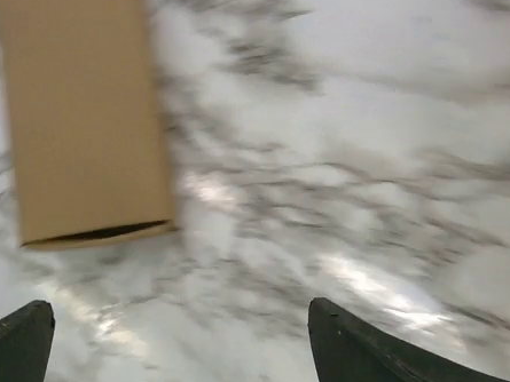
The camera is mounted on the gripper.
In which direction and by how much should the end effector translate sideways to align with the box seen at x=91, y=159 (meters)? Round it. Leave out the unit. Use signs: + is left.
0.06
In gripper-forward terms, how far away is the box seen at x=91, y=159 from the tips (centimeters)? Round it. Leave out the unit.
13
